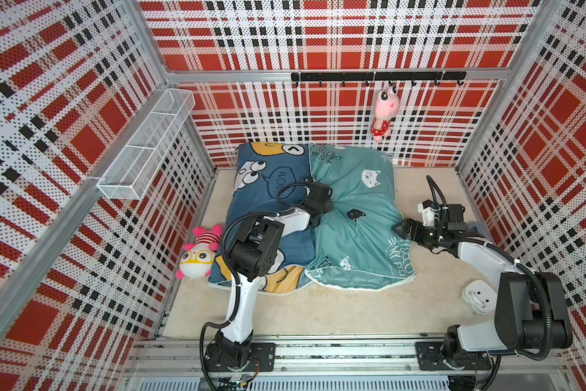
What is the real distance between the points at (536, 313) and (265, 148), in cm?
99.8
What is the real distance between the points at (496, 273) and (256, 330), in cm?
67.9
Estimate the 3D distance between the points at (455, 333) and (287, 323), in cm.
47.8
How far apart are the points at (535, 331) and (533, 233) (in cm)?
53.3
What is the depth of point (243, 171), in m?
1.03
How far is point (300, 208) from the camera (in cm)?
78.6
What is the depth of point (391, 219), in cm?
93.3
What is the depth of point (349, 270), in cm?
90.9
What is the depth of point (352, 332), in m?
0.80
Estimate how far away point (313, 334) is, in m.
0.80
